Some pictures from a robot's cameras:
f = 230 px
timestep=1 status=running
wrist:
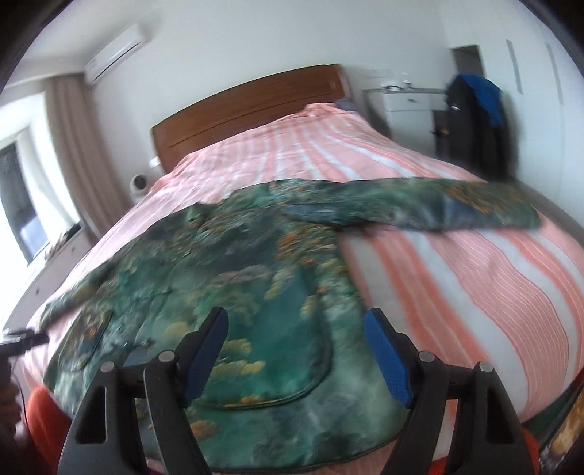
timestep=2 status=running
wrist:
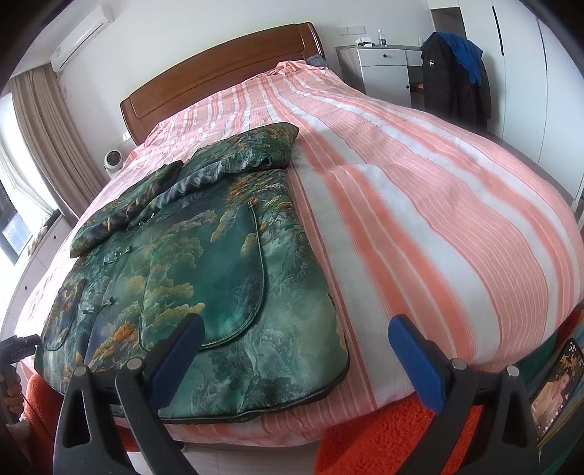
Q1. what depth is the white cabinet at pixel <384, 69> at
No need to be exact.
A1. 120 cm.

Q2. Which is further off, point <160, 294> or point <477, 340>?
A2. Point <160, 294>.

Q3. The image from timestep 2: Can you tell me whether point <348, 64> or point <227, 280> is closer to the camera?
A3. Point <227, 280>.

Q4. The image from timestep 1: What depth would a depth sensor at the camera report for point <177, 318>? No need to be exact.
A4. 23 cm.

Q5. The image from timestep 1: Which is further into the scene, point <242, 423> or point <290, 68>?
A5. Point <290, 68>.

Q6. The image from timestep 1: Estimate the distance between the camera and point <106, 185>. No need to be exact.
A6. 184 cm.

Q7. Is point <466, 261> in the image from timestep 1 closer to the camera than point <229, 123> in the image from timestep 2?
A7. Yes.

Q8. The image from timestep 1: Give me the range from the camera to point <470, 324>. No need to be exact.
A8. 15 cm.

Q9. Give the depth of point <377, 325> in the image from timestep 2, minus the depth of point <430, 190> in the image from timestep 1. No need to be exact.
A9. -15 cm.

